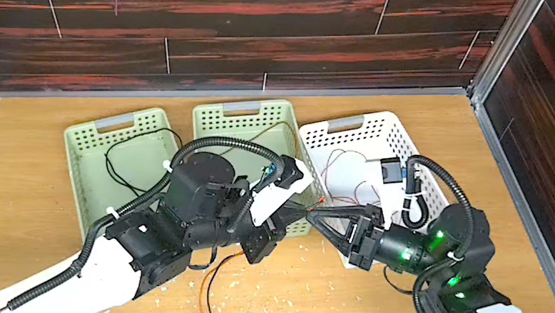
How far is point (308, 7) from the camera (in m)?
1.05
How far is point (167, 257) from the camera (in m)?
0.57
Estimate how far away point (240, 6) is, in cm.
105.0
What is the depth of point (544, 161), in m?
1.02
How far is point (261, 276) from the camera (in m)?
0.95
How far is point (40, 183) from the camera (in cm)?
106.7
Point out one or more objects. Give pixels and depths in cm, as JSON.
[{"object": "red and black cable", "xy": [280, 121], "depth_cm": 111.8}]
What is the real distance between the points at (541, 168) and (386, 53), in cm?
38.6
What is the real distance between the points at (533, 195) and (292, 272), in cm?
53.2
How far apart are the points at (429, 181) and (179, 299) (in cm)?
51.0
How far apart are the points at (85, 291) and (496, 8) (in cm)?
100.9
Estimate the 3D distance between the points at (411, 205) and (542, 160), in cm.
50.7
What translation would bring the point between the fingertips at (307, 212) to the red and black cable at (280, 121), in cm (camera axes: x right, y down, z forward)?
1.7, -14.5, 37.2
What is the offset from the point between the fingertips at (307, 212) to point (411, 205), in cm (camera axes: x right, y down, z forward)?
13.0, -1.6, -4.6
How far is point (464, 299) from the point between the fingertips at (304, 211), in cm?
22.1
